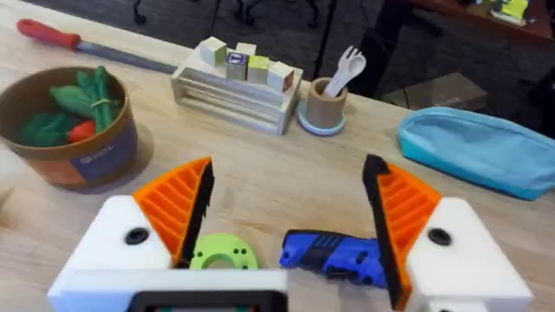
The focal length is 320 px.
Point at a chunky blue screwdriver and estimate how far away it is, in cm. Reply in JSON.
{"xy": [334, 256], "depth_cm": 35.1}
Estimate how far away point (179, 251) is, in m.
0.121
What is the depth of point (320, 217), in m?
0.418
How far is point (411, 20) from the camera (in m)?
2.443
